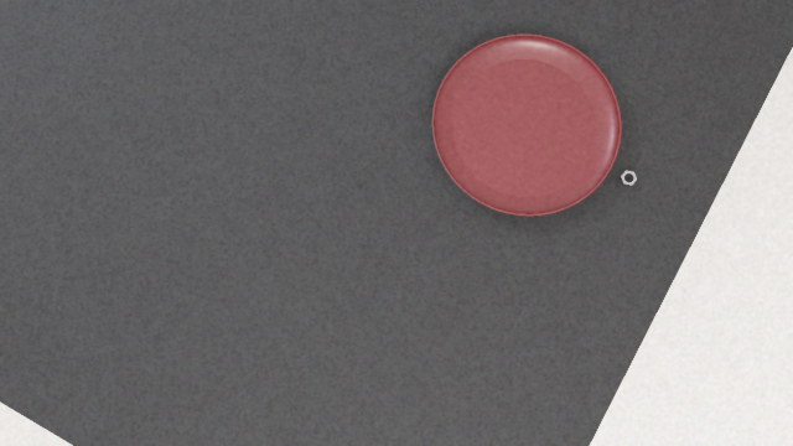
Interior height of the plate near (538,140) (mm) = 15
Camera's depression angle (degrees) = 79
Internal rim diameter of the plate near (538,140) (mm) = 210
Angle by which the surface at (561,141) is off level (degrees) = 0
